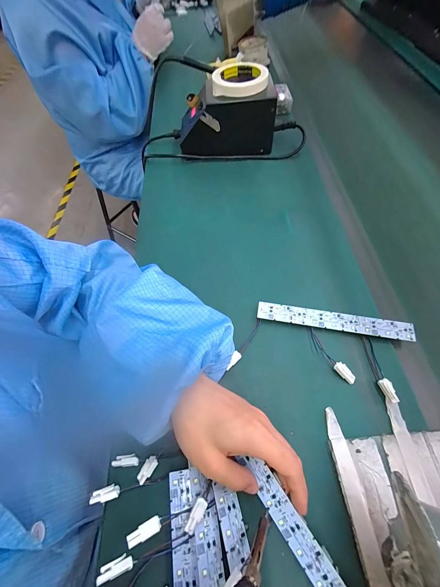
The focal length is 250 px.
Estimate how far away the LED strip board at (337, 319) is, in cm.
32.5
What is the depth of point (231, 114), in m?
0.443
